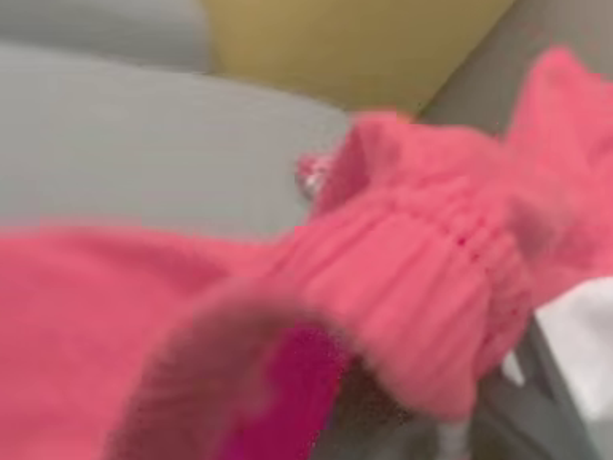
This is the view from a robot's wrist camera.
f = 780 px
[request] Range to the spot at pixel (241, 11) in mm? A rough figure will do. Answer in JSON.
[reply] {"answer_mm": 822}
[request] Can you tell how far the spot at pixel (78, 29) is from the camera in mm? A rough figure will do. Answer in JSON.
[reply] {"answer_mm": 746}
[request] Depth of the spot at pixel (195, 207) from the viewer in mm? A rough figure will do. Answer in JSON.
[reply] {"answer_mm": 508}
